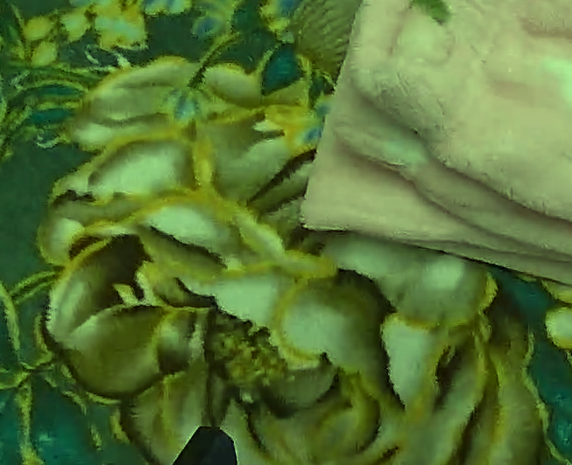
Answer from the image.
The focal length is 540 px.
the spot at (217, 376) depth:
21.3 cm.
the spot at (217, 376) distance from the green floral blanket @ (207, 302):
3.0 cm.
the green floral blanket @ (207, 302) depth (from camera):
21.8 cm.
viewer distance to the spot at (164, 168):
22.6 cm.
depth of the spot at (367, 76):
15.2 cm.
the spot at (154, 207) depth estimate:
22.4 cm.
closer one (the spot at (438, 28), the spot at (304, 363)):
The spot at (438, 28).
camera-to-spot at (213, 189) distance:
22.4 cm.
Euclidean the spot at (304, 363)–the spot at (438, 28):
13.6 cm.
